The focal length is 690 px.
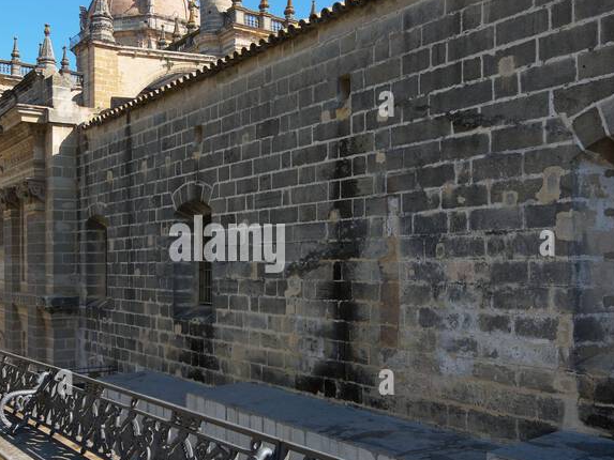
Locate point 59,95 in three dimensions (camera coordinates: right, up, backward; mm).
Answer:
(-5366, 2890, -14737)

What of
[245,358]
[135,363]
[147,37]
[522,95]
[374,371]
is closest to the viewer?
[522,95]

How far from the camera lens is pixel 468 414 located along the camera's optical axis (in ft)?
22.2

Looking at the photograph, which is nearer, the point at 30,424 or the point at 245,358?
the point at 30,424

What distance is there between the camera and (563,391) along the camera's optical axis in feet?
20.0

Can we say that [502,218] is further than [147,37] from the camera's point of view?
No

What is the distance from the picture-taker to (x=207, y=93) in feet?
36.3

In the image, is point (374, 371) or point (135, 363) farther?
point (135, 363)

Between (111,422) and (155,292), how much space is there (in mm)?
6277

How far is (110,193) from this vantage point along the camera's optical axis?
44.9 ft

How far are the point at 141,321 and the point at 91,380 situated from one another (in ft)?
19.8

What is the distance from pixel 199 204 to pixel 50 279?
512 cm

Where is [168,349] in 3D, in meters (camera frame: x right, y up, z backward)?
(-2.40, -2.07, -11.63)

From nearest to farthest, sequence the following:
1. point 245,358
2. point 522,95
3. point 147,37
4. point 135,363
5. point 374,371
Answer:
point 522,95, point 374,371, point 245,358, point 135,363, point 147,37

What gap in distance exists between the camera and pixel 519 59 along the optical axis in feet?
21.9

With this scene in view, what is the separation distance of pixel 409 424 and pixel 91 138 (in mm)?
10190

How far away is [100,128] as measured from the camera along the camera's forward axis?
46.9 feet

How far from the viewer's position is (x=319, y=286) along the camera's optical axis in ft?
28.2

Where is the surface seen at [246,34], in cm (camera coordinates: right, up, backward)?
(-225, 693, -2542)

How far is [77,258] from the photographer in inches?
576

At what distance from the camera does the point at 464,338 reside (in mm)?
6872

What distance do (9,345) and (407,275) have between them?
12.6m

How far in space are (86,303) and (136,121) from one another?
4.16 m
